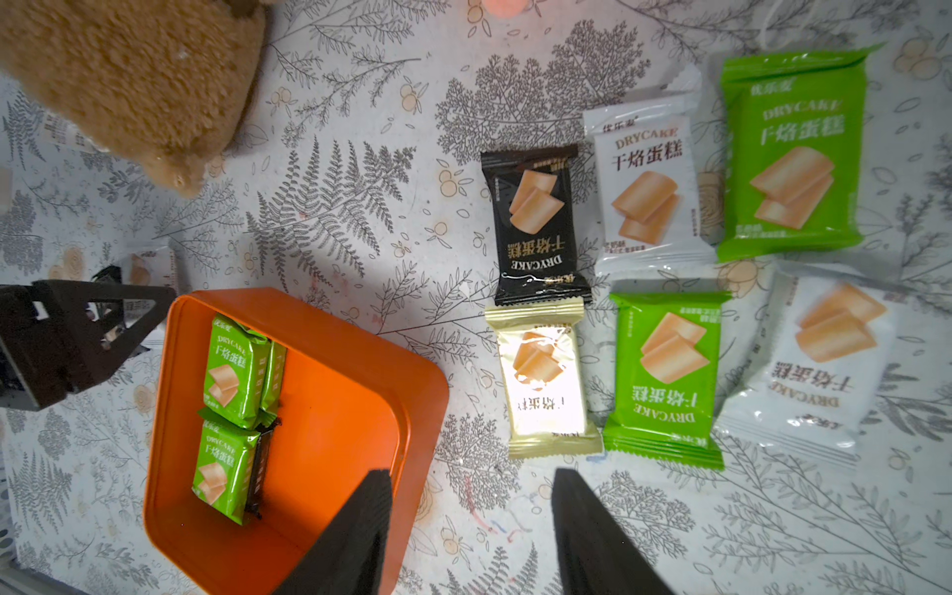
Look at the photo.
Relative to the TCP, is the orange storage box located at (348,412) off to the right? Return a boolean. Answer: False
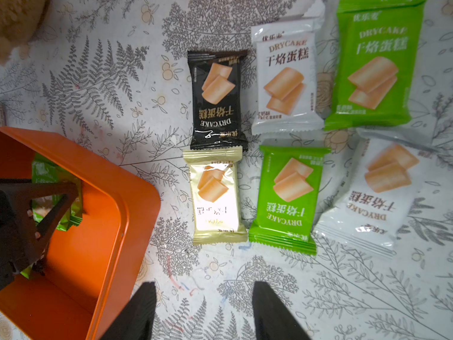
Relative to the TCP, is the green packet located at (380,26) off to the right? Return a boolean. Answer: True
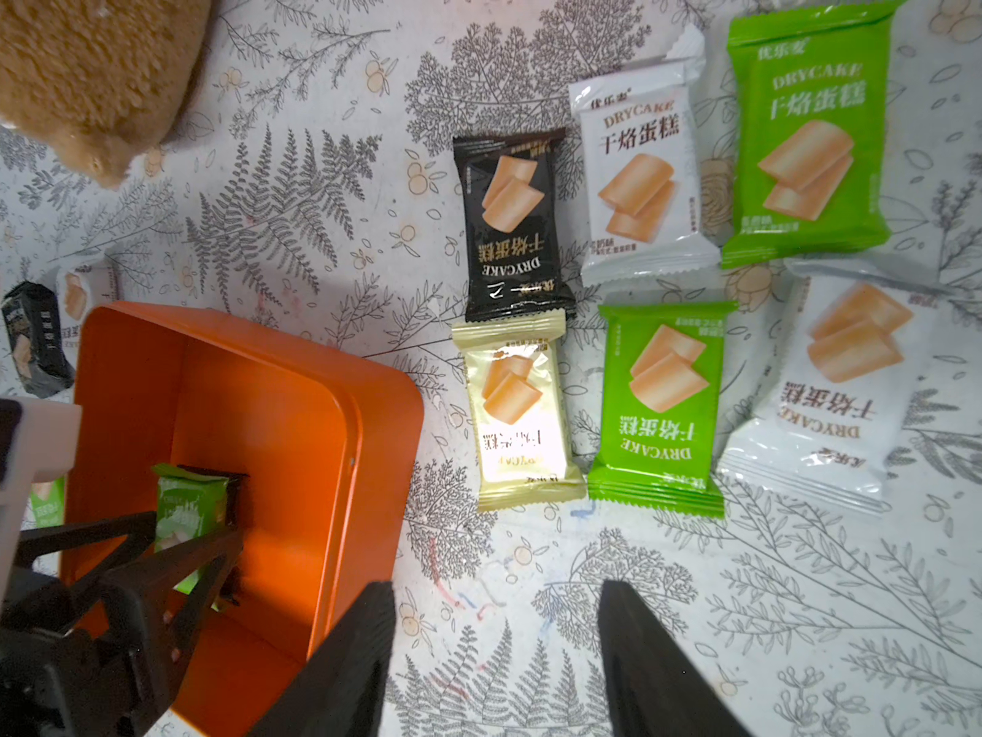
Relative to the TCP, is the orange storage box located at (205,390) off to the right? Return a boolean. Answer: False
